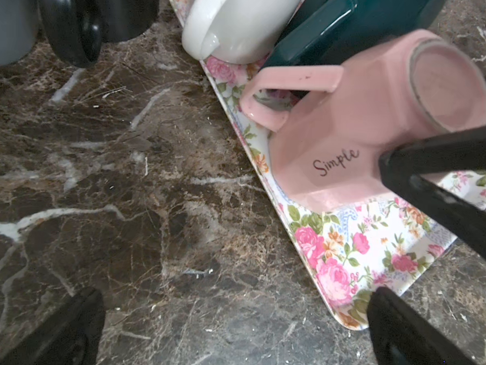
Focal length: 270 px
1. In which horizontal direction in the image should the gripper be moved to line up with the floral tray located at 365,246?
Right.
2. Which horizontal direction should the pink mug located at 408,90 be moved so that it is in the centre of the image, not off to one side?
Left.
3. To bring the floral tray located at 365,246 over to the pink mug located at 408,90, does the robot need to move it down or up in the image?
Up.
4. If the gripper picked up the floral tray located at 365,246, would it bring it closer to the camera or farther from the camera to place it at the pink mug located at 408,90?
Closer.
